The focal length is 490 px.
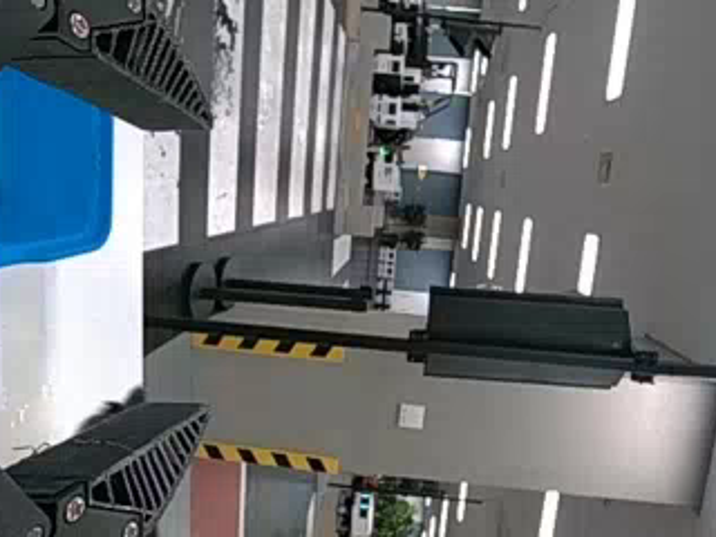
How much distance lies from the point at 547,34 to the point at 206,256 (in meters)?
5.94

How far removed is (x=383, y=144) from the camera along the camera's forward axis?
31.440 ft

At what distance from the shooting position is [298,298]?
2.49 m

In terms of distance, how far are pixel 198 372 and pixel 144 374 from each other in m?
0.46

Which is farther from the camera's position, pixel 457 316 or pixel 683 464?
pixel 683 464

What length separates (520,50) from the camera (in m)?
7.84

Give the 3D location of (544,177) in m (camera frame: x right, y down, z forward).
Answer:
(2.319, -1.127, 5.861)

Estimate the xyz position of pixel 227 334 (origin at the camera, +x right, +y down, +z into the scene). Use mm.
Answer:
(-458, 233, 1737)

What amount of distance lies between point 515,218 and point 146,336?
6083 mm

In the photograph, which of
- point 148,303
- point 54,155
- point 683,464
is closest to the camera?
point 54,155

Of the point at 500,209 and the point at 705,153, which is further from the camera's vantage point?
the point at 500,209

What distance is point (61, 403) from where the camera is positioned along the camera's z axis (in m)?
0.48

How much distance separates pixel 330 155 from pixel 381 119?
11.696 ft

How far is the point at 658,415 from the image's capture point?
2348 mm

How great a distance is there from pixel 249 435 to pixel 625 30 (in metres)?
4.25

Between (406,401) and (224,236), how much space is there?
4.606ft

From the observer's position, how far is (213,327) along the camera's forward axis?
1729 mm

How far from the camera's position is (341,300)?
2464 mm

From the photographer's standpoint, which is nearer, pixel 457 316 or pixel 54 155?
pixel 54 155

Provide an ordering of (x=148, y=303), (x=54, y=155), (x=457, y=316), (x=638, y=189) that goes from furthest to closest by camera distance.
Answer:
(x=638, y=189) → (x=148, y=303) → (x=457, y=316) → (x=54, y=155)

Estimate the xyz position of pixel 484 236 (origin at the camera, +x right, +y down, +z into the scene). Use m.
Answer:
(2.407, -0.619, 9.074)

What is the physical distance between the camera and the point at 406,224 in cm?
1052.4

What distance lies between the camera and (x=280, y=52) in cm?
354.8
